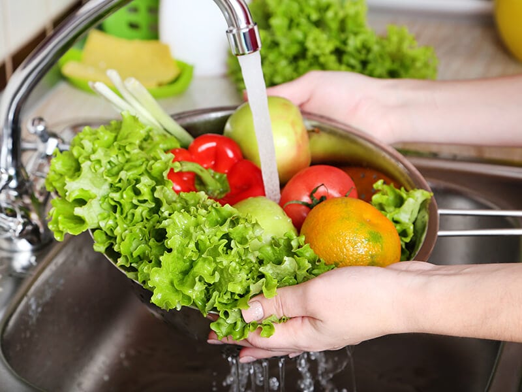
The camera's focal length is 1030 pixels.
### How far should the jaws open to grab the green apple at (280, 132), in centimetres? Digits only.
8.0

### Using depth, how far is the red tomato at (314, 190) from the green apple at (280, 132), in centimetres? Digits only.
7.7

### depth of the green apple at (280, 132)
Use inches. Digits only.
35.9

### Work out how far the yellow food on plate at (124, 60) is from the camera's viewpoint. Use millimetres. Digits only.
1248

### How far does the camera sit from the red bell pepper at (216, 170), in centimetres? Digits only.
91.2

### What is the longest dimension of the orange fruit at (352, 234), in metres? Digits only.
0.077

